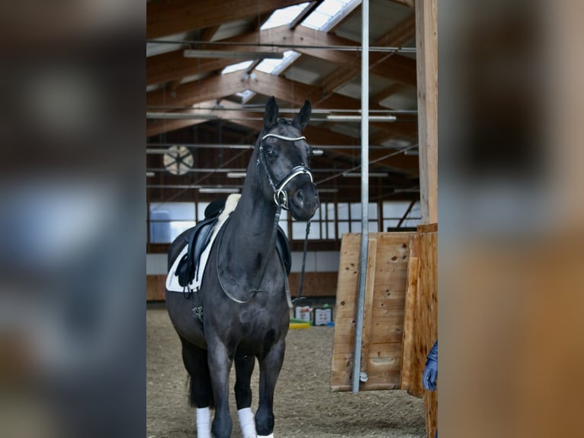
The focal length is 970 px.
### what depth is the wooden jump panel at x=375, y=310 at
Reply in plain English.
Close to 4.9 meters.

